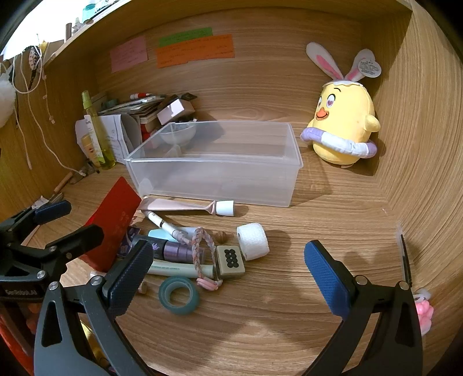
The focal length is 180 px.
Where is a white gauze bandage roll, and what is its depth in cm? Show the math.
Location: (251, 234)
Opposite edges: (239, 244), (266, 237)
Size in the image = √((266 - 239)² + (244 - 237)²) = 28 px
True size ≈ 2.8 cm
Distance = focal length · true size / size in the image = 180 · 2.8 / 28 = 18.0 cm
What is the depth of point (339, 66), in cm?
26.2
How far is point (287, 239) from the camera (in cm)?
20.7
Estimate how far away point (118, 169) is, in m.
0.386
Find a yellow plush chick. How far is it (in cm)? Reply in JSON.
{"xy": [340, 130], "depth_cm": 25.2}
